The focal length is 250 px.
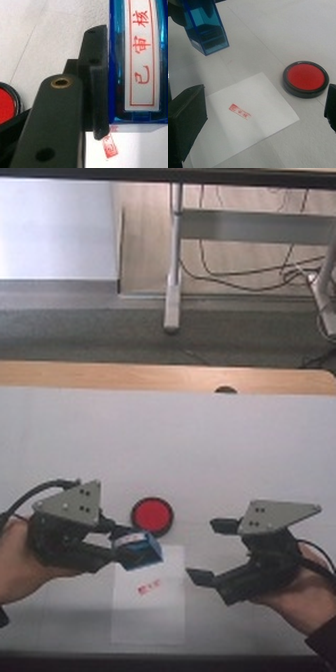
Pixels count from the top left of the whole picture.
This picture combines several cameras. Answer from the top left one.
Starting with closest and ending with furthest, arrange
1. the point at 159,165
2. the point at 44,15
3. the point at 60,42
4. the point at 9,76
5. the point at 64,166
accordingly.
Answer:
the point at 64,166 < the point at 159,165 < the point at 9,76 < the point at 60,42 < the point at 44,15

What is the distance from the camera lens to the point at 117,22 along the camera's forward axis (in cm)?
9.6

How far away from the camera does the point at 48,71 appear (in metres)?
0.27

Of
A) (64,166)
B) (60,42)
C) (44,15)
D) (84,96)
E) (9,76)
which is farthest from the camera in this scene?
(44,15)

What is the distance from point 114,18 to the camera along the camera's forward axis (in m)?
0.10

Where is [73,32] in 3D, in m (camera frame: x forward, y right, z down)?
(0.301, -0.012, -0.063)

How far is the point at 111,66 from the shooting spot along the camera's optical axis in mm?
93

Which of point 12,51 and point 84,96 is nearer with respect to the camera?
point 84,96

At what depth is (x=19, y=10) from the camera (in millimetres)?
322

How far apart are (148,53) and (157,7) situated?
0.071ft

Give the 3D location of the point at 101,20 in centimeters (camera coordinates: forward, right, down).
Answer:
(31.0, 2.3, -8.0)

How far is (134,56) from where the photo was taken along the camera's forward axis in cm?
9.2

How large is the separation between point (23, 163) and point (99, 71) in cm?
4.2

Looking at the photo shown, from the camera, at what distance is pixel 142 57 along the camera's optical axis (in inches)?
3.60

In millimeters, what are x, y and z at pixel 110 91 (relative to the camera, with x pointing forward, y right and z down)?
(93, 10, 3)

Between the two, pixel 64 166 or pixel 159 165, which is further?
pixel 159 165

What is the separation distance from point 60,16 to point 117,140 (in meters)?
0.17

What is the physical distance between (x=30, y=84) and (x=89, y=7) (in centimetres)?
13.3

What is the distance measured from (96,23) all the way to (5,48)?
0.11m

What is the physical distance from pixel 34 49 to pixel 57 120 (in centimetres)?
23.4

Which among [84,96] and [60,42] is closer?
[84,96]

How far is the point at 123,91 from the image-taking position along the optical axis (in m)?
0.09

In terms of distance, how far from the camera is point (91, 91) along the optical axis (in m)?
0.09
